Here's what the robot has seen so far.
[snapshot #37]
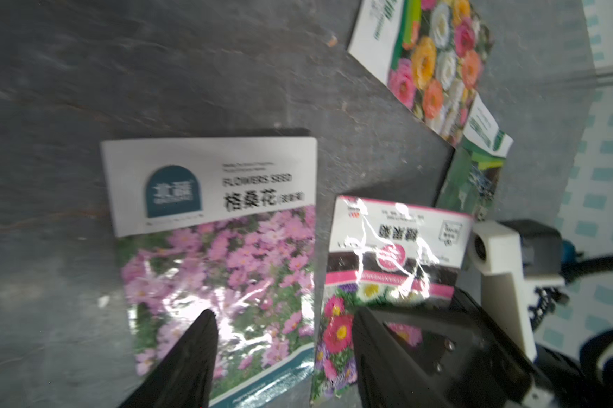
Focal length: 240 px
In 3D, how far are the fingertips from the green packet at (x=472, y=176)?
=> 30.4cm
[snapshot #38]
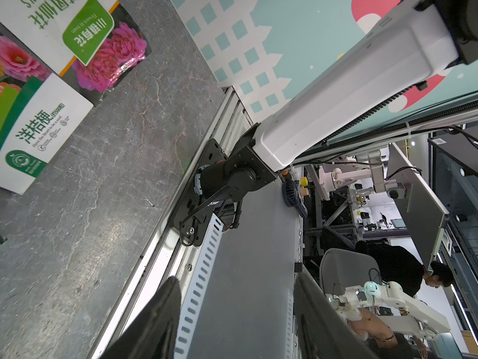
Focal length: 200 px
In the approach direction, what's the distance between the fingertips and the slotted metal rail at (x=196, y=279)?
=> 15.3cm
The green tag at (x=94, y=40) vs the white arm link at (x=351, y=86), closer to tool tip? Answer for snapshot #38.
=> the white arm link
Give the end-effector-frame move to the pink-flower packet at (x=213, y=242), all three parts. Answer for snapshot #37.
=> 4.0cm to the left, 0.3cm up, 4.6cm forward
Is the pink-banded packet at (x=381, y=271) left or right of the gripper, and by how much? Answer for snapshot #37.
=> 8.1cm to the right
